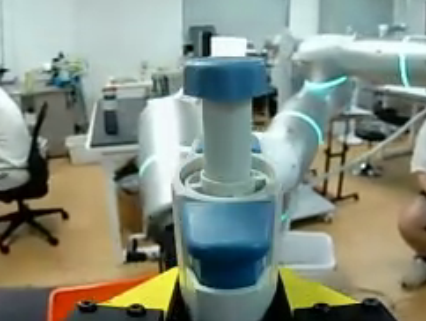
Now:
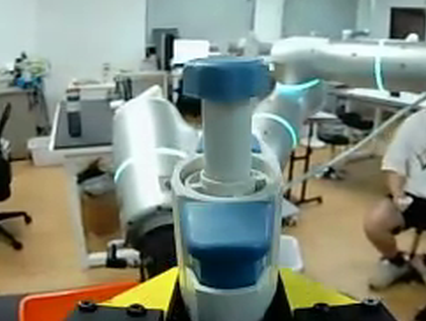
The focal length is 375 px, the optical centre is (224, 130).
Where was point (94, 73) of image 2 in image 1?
[131, 71]
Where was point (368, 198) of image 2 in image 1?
[404, 195]
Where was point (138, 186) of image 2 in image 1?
[160, 183]
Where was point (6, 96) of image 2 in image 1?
[43, 95]
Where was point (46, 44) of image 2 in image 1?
[84, 44]
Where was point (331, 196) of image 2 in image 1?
[368, 193]
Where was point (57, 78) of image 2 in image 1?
[95, 77]
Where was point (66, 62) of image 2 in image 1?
[104, 61]
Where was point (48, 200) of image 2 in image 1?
[85, 196]
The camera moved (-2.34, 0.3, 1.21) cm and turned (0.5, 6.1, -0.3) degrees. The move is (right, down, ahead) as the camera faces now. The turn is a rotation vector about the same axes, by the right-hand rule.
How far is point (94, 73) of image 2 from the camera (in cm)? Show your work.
Same point in image 1: (131, 71)
Lens distortion: too large to triangulate
Depth ~ 505.4 cm
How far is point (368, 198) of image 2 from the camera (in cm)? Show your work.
Same point in image 1: (404, 195)
Lens distortion: too large to triangulate
Depth ~ 305.5 cm
